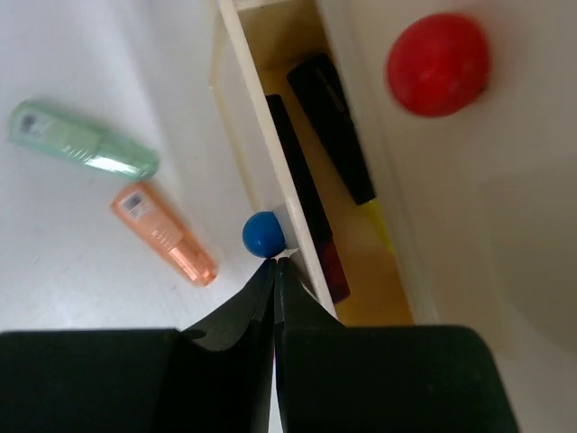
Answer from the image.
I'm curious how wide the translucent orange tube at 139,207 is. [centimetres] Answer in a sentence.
Width-wise, the translucent orange tube at 139,207 comes in at 2.5 cm.
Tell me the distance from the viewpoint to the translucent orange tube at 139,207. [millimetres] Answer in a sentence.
The distance between the lens and the translucent orange tube at 139,207 is 231 mm.
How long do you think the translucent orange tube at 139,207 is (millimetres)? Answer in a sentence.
From one end to the other, the translucent orange tube at 139,207 is roughly 83 mm.
